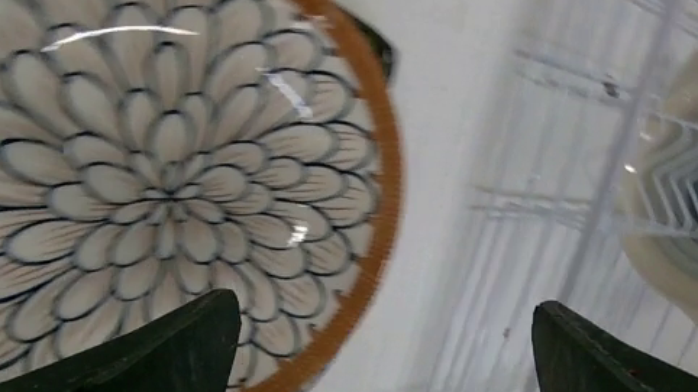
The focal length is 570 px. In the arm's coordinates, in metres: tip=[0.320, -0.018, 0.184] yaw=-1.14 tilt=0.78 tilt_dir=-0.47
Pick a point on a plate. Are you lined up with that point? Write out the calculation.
Plate: pixel (168, 129)
Going straight down, the gripper lands at: (206, 177)
Gap right in the picture ~ -0.011 m
Gap up in the picture ~ 0.023 m
Picture right, in the arm's axes = (cos(yaw), sin(yaw)) = (cos(-1.14), sin(-1.14)) = (0.418, -0.909)
Picture up, in the arm's axes = (-sin(yaw), cos(yaw)) = (0.909, 0.418)
Move = gap right * picture right + gap up * picture up = -0.011 * (0.418, -0.909) + 0.023 * (0.909, 0.418) = (0.016, 0.020) m
New position = tip + move = (0.320, -0.018) + (0.016, 0.020) = (0.336, 0.002) m
Length of the move = sqrt(0.016**2 + 0.020**2) = 0.026 m
Lined up (within 0.02 m)? 0.026 >= 0.02, so no
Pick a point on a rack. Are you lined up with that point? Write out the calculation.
Rack: pixel (623, 9)
Going straight down, the gripper lands at: (206, 177)
Gap right in the picture ~ 0.334 m
Gap up in the picture ~ 0.060 m
Picture right, in the arm's axes = (cos(yaw), sin(yaw)) = (cos(-1.14), sin(-1.14)) = (0.418, -0.909)
Picture up, in the arm's axes = (-sin(yaw), cos(yaw)) = (0.909, 0.418)
Move = gap right * picture right + gap up * picture up = 0.334 * (0.418, -0.909) + 0.060 * (0.909, 0.418) = (0.194, -0.279) m
New position = tip + move = (0.320, -0.018) + (0.194, -0.279) = (0.514, -0.297) m
Length of the move = sqrt(0.194**2 + (-0.279)**2) = 0.340 m
Lined up (within 0.02 m)? 0.340 >= 0.02, so no
